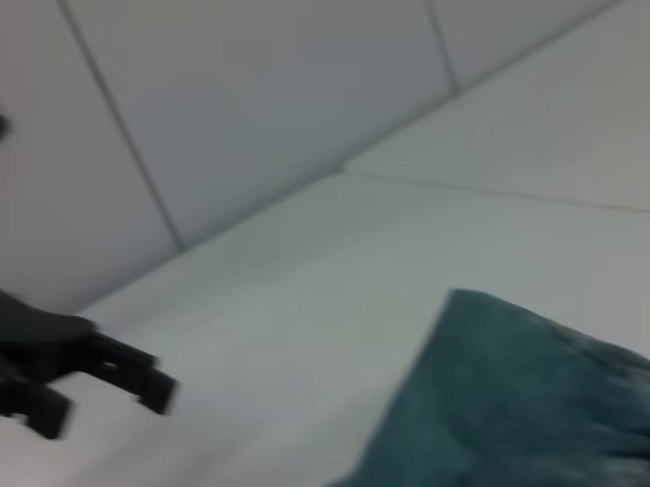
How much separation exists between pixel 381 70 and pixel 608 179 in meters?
0.339

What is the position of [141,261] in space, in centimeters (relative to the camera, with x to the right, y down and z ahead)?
(-18.2, 1.8, 87.9)

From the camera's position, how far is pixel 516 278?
58.3 centimetres

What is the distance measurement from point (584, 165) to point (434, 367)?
0.277 meters

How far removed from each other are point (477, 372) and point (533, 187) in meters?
0.266

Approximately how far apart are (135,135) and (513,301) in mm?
430

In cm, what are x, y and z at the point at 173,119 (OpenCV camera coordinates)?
(-14.4, -11.8, 85.1)

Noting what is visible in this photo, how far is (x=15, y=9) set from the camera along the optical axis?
763mm

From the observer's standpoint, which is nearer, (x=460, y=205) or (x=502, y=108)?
(x=460, y=205)

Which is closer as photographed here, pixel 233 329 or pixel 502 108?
pixel 233 329

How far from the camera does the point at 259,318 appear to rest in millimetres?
684

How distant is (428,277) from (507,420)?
0.712 ft

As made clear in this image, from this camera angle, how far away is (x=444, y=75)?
0.975 m

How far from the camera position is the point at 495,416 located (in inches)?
17.16

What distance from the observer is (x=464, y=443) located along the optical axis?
427mm

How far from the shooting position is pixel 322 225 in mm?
817

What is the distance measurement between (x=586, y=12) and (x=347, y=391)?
68.9 cm

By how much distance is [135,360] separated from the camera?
46.4cm

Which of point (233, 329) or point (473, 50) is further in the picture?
point (473, 50)

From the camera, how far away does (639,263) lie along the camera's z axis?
0.539 meters

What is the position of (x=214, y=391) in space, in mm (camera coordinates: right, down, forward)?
(-75, 101, 602)
